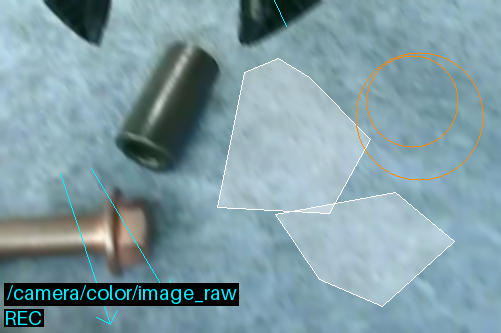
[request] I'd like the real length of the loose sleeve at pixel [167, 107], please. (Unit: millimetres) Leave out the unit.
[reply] 40
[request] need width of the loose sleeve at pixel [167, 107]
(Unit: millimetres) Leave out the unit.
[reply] 19
